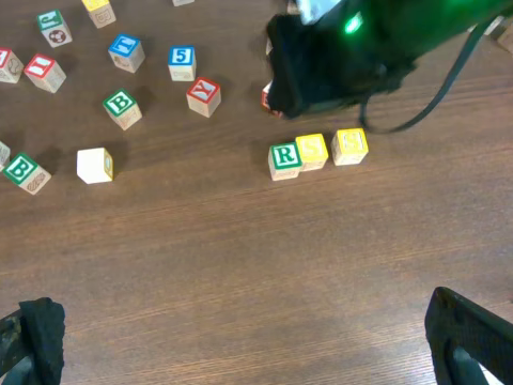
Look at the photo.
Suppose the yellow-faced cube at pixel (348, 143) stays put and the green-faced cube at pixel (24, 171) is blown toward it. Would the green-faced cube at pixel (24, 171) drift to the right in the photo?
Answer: yes
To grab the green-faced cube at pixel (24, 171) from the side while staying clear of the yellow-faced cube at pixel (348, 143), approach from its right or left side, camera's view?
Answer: left
